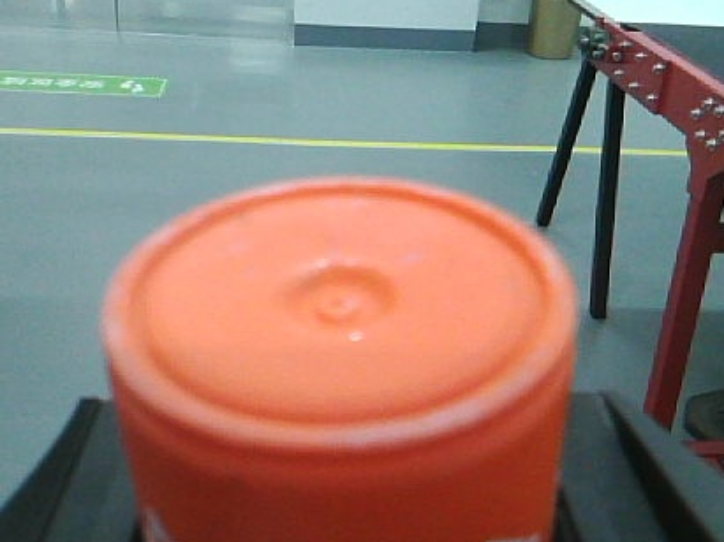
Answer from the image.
Point (564, 507) lies at roughly 0.1 metres from the camera.
Point (166, 90) sits 3.8 metres from the camera.
Between point (624, 331) and point (196, 366), the one that comes first in depth is point (196, 366).
